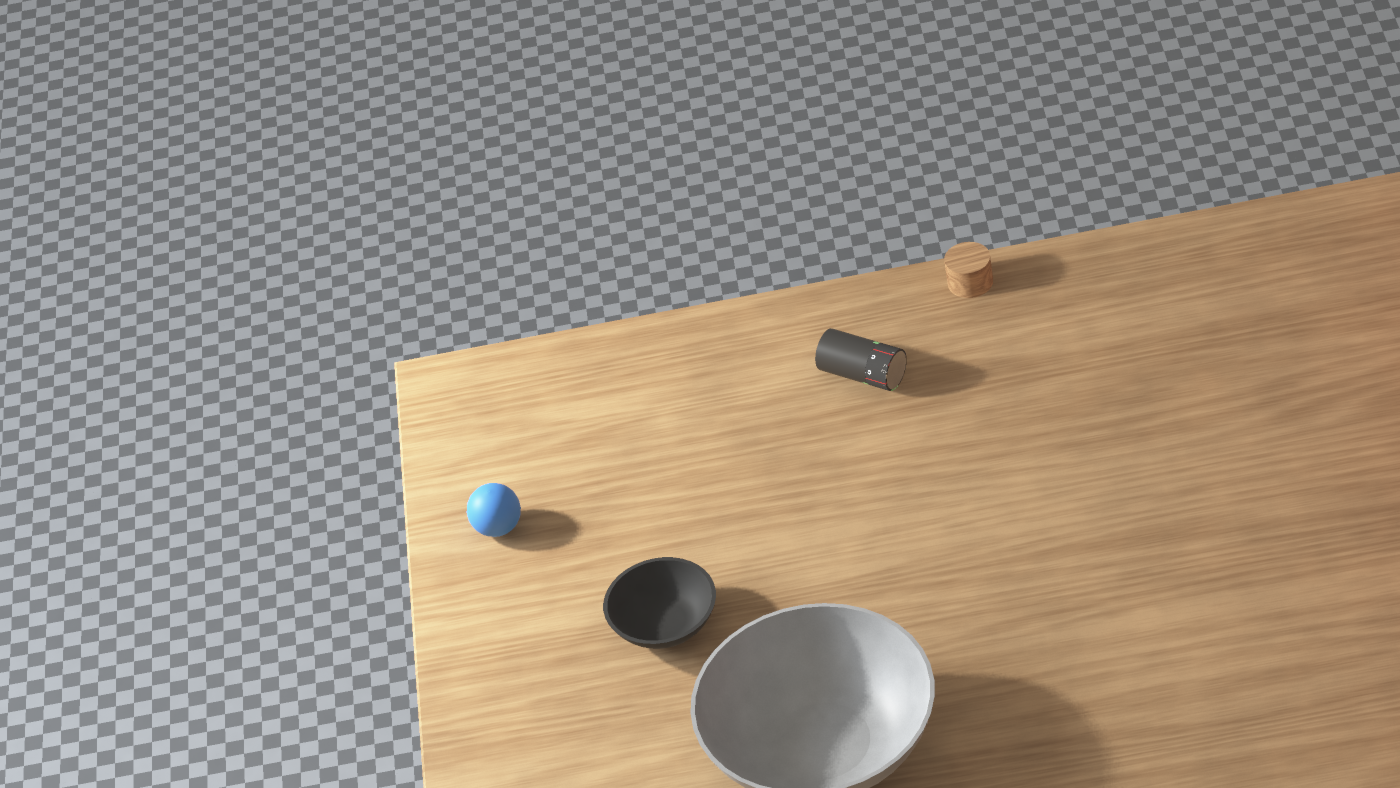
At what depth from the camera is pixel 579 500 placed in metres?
2.619

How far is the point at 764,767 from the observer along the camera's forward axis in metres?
2.407

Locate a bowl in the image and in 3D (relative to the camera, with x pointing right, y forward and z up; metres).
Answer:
[813,699], at (0.079, 2.444, -0.212)

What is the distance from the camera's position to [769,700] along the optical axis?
96.19 inches

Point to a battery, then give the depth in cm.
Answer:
[860, 359], 263.5 cm

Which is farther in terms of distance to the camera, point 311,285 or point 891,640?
point 311,285

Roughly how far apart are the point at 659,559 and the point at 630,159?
66.19 inches

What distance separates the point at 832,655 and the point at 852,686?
0.085ft

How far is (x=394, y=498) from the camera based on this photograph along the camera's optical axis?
3.829m

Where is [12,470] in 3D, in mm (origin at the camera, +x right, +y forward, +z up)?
(-771, 3953, -86)

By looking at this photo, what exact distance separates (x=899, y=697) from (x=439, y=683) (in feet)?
1.106

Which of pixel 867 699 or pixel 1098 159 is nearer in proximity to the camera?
pixel 867 699

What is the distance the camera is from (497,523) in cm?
258.0

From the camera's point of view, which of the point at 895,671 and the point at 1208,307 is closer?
the point at 895,671

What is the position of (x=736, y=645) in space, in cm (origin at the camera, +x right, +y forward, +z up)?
(2.5, 243.5, -17.4)

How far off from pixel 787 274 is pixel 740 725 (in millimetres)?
1599

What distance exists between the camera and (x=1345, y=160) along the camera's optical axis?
3972 millimetres

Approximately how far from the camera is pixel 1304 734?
236.3 centimetres

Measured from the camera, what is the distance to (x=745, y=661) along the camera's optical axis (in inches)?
96.09
